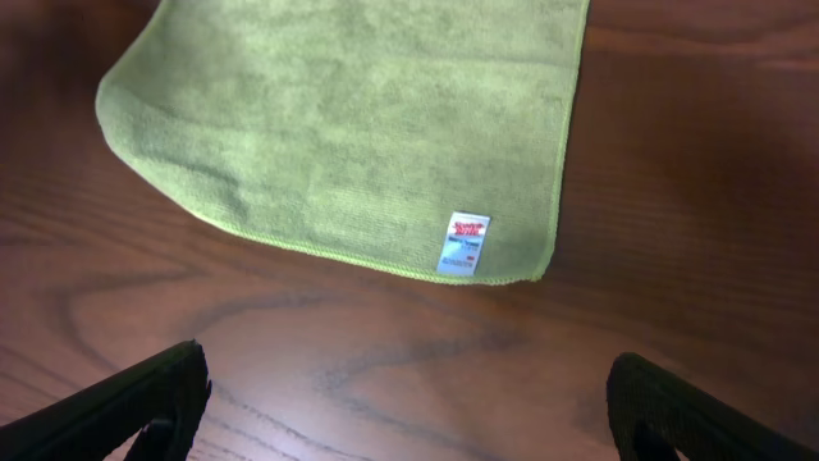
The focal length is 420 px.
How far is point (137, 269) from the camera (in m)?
0.26
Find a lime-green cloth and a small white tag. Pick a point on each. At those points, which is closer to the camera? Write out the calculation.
Lime-green cloth: at (330, 121), depth ≈ 26.7 cm
Small white tag: at (467, 224), depth ≈ 23.6 cm
Comparison: 23.6 < 26.7
Closer: small white tag
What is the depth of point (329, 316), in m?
0.24
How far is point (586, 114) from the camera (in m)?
0.25
